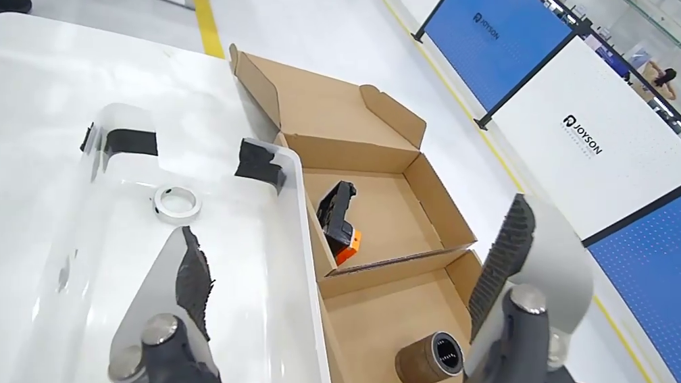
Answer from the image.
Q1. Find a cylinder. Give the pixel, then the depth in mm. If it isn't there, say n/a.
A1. column 429, row 357, 366 millimeters

